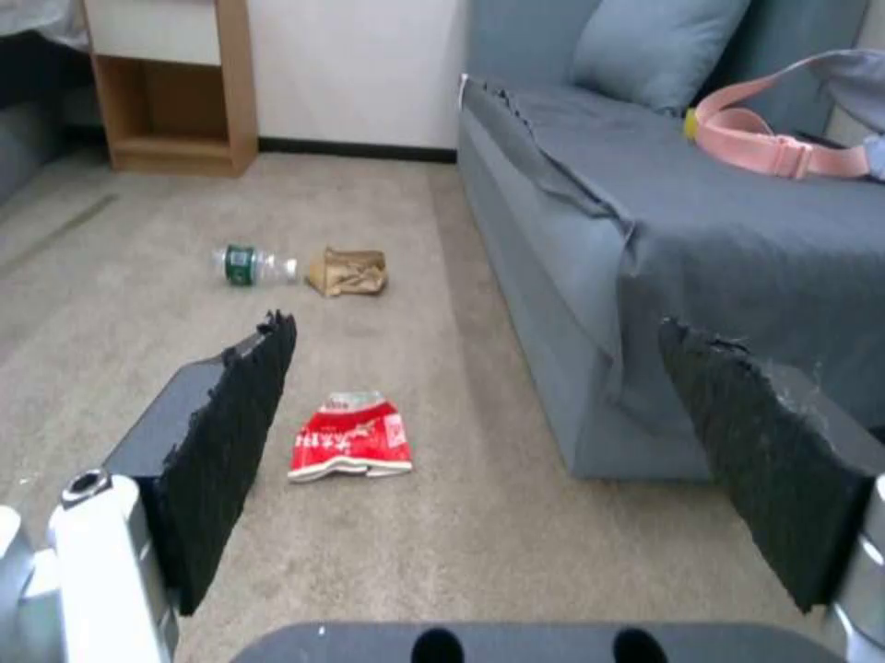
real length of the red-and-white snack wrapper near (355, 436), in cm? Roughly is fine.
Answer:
15 cm.
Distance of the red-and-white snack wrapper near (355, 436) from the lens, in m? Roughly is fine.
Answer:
0.66 m.
